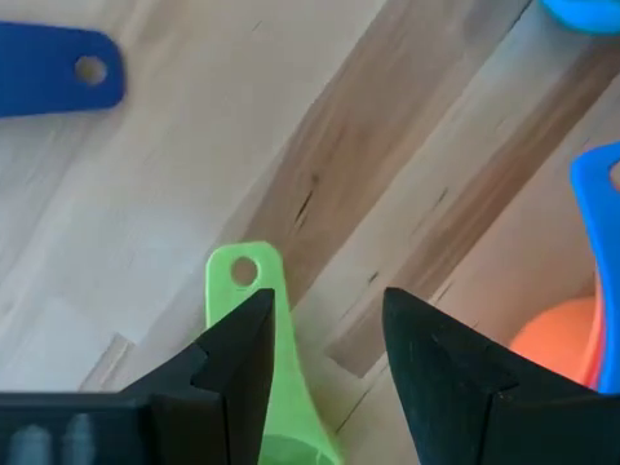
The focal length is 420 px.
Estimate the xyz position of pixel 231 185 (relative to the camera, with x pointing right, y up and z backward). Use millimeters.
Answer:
(-32, 19, -171)

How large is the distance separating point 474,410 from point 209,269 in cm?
11.3

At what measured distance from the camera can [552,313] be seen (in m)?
0.18

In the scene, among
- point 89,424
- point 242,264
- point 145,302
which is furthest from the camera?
point 145,302

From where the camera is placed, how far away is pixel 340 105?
0.544ft

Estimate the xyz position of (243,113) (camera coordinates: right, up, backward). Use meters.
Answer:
(-0.026, 0.047, -0.166)

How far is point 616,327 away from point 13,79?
21.4 cm

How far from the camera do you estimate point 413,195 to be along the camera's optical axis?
0.17 metres

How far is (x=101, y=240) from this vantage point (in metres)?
0.17

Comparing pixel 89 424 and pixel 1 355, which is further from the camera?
pixel 1 355

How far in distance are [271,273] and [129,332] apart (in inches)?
3.02

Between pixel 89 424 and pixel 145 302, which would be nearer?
pixel 89 424

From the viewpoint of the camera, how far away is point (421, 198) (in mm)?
173

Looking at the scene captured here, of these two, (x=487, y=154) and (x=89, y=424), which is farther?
(x=487, y=154)

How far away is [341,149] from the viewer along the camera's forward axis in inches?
6.65

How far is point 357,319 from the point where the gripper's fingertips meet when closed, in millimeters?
76

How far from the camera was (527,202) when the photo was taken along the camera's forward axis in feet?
0.57

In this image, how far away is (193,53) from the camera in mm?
162

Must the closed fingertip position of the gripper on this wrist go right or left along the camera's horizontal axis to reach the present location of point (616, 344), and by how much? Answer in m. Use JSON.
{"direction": "right", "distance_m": 0.082}

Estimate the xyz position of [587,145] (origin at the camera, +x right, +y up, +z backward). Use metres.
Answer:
(0.111, 0.035, -0.169)

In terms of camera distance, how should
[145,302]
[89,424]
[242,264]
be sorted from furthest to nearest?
[145,302], [242,264], [89,424]

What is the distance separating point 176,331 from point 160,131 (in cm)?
8.6

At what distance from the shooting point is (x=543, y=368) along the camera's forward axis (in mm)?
67

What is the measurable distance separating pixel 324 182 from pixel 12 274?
0.14m

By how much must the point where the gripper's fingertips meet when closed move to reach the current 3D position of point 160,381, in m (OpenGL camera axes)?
(-0.028, -0.002, 0.050)

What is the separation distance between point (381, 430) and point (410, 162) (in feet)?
0.40

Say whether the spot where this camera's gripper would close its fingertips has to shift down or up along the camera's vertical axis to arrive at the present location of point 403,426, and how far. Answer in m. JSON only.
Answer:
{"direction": "down", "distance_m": 0.069}
